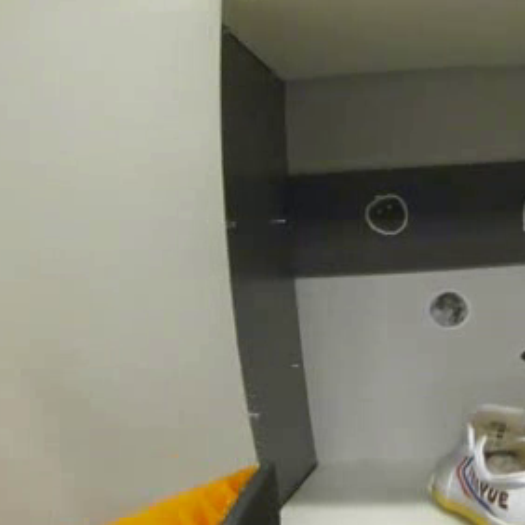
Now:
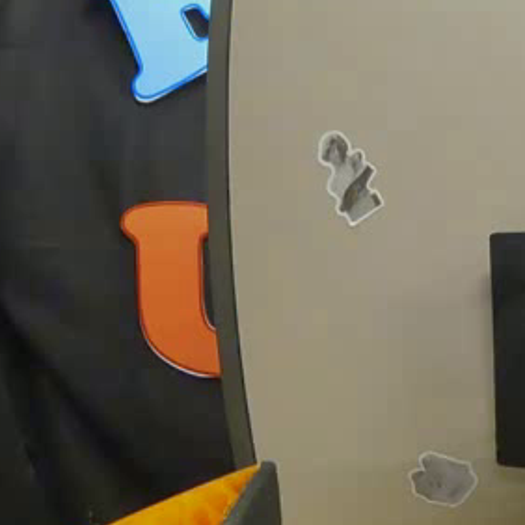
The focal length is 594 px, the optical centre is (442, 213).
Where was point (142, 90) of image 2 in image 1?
hidden
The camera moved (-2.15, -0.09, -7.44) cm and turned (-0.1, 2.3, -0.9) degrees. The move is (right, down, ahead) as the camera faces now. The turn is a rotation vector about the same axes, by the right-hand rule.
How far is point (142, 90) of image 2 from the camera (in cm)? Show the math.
In image 1: hidden, so can't triangulate
Estimated depth ≈ 90.4 cm
